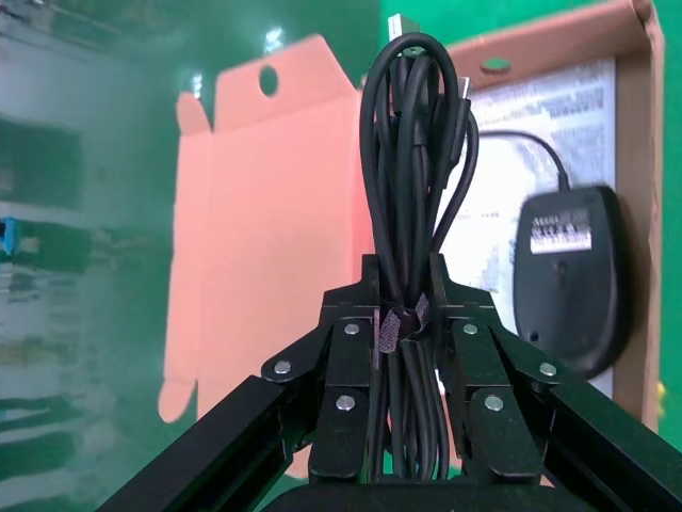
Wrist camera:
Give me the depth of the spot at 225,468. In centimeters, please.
8.9 centimeters

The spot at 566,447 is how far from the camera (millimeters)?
95 millimeters

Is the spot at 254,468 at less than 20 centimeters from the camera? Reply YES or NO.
YES

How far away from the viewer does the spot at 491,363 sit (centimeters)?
10.4 centimeters

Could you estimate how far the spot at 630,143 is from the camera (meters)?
0.226 meters

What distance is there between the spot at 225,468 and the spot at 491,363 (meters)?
0.061 meters

